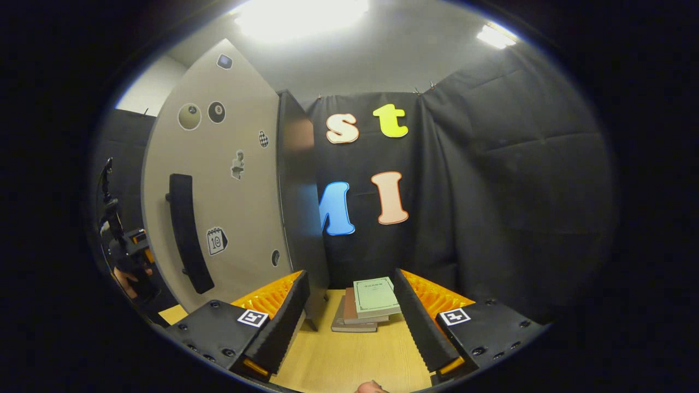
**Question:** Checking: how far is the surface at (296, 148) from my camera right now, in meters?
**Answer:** That's 0.521 meters.

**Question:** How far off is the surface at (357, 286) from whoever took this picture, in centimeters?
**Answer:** Close to 67.3 centimeters.

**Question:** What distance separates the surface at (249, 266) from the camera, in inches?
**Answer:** Roughly 10.3 inches from the viewpoint.

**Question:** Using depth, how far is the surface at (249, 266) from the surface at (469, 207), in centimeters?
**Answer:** Estimated: 87.2 centimeters.

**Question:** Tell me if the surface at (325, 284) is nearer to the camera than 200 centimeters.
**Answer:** yes

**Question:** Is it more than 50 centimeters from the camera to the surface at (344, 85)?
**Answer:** yes

